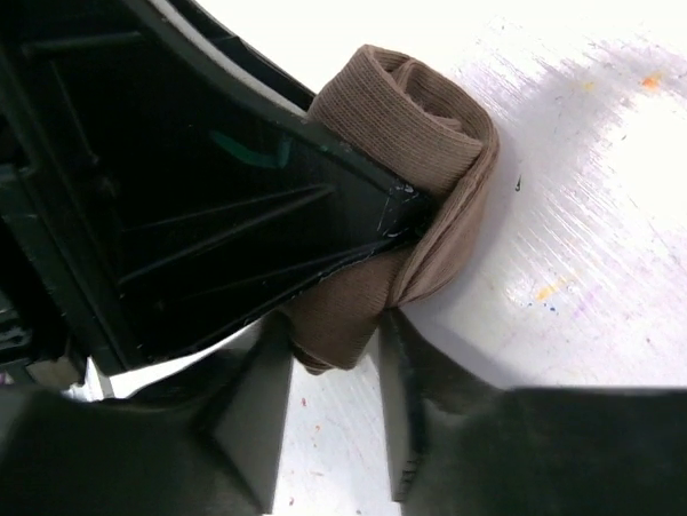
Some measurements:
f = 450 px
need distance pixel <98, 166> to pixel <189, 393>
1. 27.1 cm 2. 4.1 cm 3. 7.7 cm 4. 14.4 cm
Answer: 2
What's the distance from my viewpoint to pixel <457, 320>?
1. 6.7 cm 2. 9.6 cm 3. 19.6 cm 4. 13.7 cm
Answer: 4
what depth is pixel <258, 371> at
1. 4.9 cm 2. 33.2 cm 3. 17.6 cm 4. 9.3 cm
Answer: 4
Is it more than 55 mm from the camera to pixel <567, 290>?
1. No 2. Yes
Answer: 2
